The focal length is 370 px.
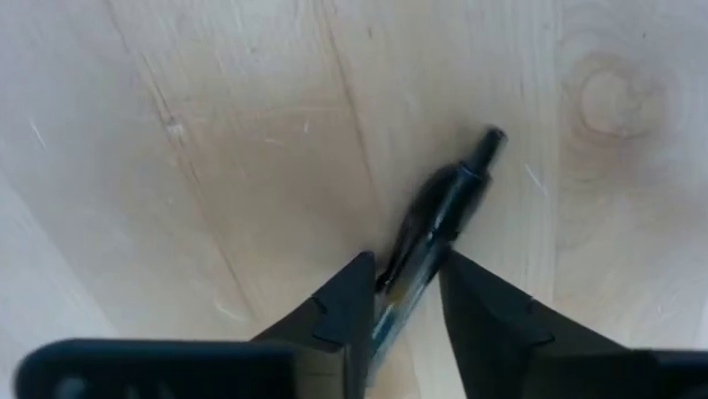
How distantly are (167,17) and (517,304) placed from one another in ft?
0.29

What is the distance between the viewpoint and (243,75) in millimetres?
78

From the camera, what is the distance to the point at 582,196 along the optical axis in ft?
0.29

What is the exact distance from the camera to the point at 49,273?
0.10m

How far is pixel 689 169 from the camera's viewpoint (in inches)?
3.41

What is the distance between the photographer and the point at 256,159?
85mm

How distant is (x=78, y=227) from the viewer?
0.303 ft

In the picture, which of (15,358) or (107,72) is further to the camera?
(15,358)

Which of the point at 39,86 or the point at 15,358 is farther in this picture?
the point at 15,358

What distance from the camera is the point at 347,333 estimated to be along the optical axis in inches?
2.55

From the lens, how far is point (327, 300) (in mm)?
73

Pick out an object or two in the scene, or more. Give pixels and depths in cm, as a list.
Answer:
- black pen (433, 235): 9.0 cm

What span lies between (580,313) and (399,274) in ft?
0.18

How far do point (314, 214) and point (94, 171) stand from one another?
0.05 meters

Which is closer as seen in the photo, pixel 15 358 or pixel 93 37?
pixel 93 37

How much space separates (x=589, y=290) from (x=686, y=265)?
26 millimetres

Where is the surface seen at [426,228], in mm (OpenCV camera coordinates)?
(18, 7, 90)

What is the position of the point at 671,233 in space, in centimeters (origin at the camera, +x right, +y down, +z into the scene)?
(8.3, 0.9, 9.3)
